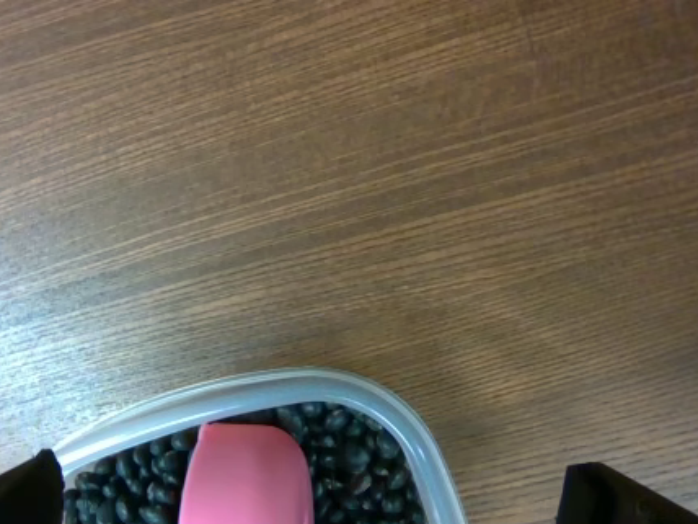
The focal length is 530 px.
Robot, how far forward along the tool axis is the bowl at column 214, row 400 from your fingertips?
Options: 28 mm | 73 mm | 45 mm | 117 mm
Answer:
73 mm
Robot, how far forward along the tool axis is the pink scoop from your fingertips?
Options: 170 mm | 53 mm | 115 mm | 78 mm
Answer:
53 mm
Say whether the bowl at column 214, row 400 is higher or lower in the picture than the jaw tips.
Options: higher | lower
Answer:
higher
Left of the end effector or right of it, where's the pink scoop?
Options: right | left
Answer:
left
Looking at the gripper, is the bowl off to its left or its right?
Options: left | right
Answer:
left
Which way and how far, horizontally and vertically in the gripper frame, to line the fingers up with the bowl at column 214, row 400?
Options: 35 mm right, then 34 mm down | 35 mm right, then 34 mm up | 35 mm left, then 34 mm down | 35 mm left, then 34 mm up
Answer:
35 mm left, then 34 mm down
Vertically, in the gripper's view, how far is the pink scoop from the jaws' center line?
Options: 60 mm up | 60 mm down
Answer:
60 mm down
